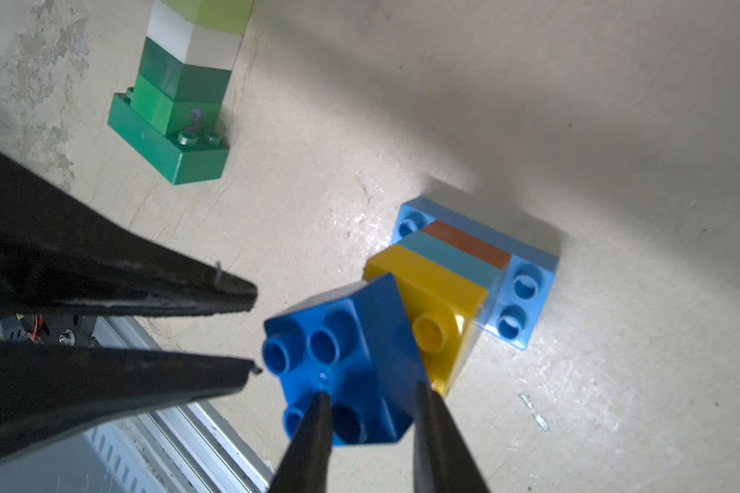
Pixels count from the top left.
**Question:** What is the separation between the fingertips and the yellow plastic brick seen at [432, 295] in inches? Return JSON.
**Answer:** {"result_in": 1.3}

